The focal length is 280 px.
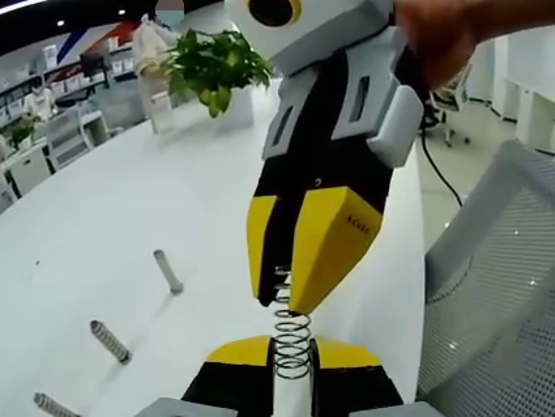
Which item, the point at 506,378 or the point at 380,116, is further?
the point at 506,378

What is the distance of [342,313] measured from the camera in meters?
0.245

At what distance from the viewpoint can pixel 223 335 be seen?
240mm

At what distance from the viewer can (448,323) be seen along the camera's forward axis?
0.747 ft

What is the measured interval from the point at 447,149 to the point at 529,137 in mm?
1327

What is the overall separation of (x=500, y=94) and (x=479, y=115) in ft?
1.990

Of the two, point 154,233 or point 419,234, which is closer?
point 419,234

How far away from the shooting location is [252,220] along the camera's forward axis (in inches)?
5.15

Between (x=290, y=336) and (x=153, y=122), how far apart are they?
955 millimetres

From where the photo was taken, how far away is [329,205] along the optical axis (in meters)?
0.094

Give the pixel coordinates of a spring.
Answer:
(293, 326)

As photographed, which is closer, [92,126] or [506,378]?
[506,378]

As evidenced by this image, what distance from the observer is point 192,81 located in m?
0.683

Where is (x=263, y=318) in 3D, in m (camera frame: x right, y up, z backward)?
(-0.015, -0.106, -0.253)

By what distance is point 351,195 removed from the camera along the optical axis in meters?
0.091

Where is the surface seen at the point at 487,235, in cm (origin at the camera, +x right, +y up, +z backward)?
(20.5, -2.7, -21.3)

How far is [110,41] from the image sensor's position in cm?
415.7

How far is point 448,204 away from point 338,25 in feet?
6.650
